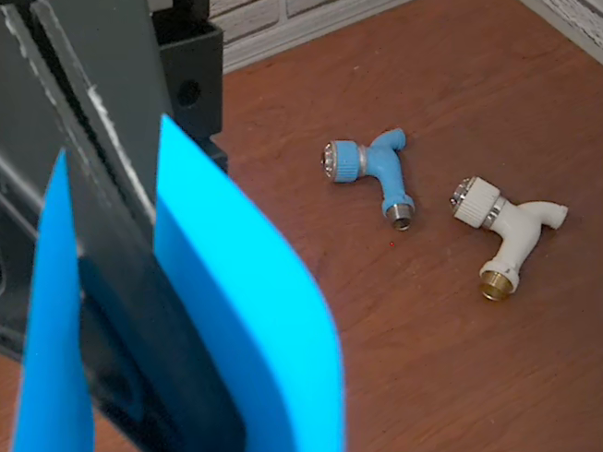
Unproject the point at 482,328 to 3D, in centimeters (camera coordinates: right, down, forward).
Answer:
(13.7, 7.3, 55.8)

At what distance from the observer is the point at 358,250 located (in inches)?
23.56

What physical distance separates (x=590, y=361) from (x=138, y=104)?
519 mm

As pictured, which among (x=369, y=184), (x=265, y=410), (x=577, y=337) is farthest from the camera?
(x=369, y=184)

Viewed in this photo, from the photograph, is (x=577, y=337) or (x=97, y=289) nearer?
(x=97, y=289)

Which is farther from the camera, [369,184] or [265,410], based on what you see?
[369,184]

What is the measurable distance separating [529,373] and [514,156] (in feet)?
0.68

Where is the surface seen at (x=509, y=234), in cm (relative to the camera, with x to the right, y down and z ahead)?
(16.6, 0.3, 58.1)

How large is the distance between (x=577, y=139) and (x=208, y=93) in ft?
1.93

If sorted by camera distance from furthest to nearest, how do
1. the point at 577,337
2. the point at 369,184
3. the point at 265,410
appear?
the point at 369,184
the point at 577,337
the point at 265,410

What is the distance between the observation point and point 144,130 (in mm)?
92

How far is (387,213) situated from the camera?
1.984 ft

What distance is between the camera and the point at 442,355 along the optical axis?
0.55 metres

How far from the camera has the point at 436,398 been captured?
52.6 centimetres

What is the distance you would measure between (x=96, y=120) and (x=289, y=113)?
1.996 feet

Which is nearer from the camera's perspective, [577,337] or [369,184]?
[577,337]

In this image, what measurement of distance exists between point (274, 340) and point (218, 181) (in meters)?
0.02

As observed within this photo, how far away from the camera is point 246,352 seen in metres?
0.08

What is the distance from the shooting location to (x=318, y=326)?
0.07 metres

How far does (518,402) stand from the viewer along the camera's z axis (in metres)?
0.53

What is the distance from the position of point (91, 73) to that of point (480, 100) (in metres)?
0.65

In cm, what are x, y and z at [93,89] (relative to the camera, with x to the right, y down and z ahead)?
(-3.4, -2.1, 9.4)

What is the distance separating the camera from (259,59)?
741 millimetres
